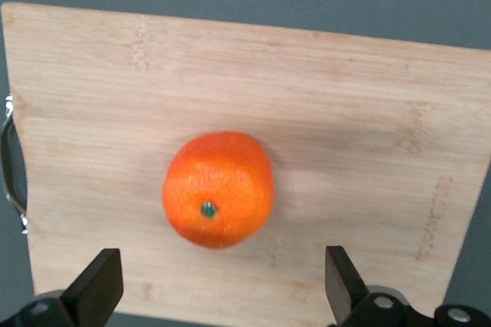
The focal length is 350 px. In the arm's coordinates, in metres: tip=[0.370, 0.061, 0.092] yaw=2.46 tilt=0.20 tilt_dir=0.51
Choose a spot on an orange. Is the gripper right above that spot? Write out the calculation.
Orange: at (219, 200)
Going straight down, the gripper lands at: (233, 230)
Offset right in the image ≈ -0.007 m
Offset up in the image ≈ 0.019 m
Image right, in the arm's axes = (cos(yaw), sin(yaw)) = (cos(2.46), sin(2.46)) = (-0.777, 0.630)
Image up, in the arm's axes = (-sin(yaw), cos(yaw)) = (-0.630, -0.777)
Move = offset right × image right + offset up × image up = -0.007 × (-0.777, 0.630) + 0.019 × (-0.630, -0.777) = (-0.007, -0.019) m
New position = tip + move = (0.370, 0.061) + (-0.007, -0.019) = (0.363, 0.042) m
Distance to move = √((-0.007)² + (-0.019)²) = 0.02025 m
Lined up (within 0.02 m)? 0.02025 ≥ 0.02, so no
